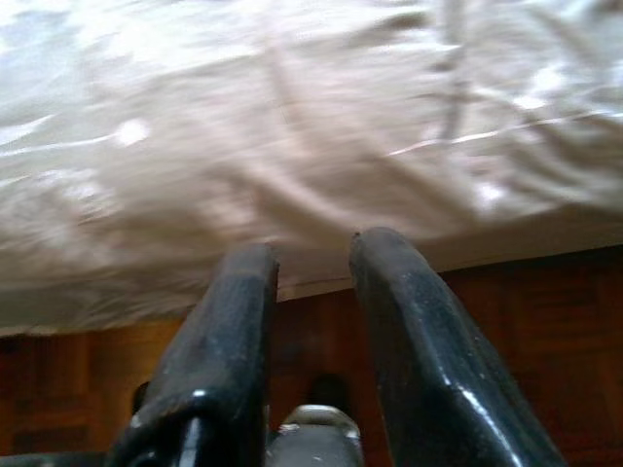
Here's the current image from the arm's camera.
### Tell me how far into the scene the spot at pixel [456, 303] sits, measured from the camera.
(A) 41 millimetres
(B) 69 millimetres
(B)

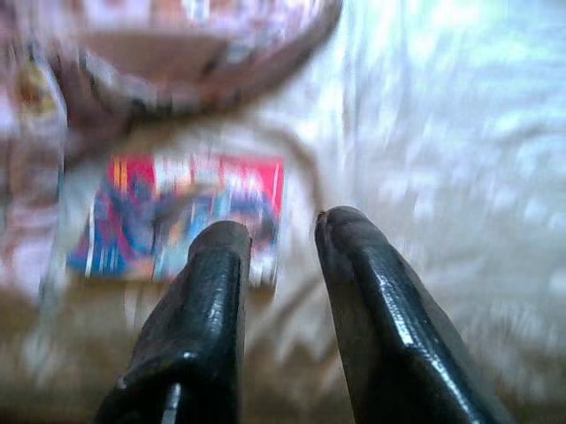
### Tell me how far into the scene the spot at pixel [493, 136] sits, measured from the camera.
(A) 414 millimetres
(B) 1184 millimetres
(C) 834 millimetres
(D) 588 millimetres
(A)

